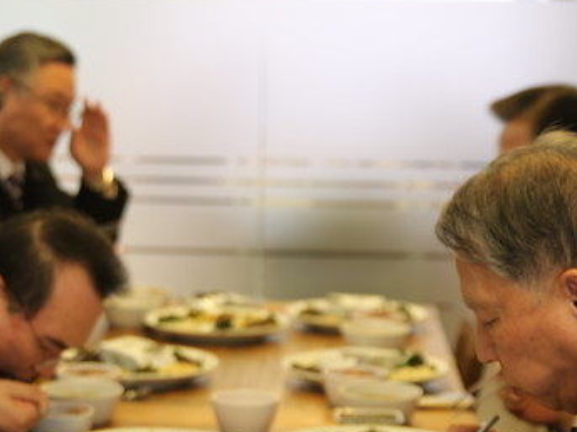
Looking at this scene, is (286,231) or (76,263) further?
(286,231)

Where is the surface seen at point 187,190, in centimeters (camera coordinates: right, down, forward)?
(-34, -8, 534)

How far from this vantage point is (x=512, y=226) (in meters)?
1.89

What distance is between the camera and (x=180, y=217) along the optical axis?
535 centimetres

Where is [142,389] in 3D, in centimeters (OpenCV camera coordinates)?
(-32, 38, 345)

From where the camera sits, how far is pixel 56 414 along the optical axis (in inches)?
115

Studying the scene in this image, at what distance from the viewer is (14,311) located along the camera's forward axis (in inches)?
108

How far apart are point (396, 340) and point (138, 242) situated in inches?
63.7

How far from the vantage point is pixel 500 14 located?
17.3ft

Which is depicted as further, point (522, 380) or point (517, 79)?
point (517, 79)

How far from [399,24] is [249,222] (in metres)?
0.82

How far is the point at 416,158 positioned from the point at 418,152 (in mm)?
23

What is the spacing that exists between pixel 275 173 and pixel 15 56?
3.61ft

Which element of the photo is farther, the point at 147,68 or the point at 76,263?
the point at 147,68

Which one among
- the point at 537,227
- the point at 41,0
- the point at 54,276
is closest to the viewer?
the point at 537,227

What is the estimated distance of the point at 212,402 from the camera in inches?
119

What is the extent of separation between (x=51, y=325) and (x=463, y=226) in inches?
40.8

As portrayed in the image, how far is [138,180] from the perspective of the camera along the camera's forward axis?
5.35m

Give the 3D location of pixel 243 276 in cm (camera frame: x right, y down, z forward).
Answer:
(-15, 21, 538)

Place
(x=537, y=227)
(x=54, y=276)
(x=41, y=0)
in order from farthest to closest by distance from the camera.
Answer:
(x=41, y=0), (x=54, y=276), (x=537, y=227)

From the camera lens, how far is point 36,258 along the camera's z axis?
2.71 m

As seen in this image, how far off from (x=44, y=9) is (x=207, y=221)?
89cm

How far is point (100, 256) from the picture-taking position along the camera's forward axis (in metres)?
2.75
